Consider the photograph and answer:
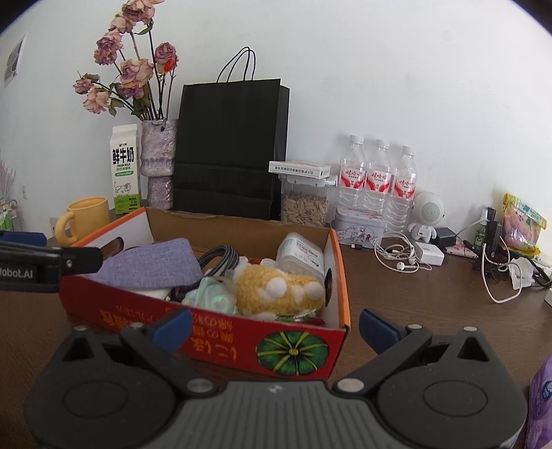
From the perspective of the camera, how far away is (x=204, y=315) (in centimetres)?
18.9

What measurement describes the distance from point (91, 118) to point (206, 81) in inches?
21.00

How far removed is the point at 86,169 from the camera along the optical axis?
2.547ft

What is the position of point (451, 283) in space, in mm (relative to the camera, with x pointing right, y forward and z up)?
(327, 399, -63)

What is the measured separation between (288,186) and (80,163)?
89.6 cm

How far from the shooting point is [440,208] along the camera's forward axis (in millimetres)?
503

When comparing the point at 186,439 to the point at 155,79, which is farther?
the point at 155,79

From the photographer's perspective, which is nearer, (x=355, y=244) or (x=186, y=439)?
(x=186, y=439)

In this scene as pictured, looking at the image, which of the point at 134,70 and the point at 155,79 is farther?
the point at 155,79

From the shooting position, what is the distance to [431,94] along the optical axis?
45.9cm

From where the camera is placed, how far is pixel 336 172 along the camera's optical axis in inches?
23.56

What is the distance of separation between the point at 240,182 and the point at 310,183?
158mm

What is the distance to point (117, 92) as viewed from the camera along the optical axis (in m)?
0.50

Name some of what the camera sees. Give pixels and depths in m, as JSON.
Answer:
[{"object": "yellow plush toy", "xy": [276, 290], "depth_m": 0.237}, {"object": "white plastic jar", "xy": [302, 253], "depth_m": 0.339}]

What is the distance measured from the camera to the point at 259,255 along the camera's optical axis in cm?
41.7

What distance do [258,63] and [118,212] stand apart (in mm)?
531

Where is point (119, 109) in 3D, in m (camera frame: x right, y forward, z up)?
(-0.531, 0.650, 0.472)

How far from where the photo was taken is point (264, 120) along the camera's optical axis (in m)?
0.48
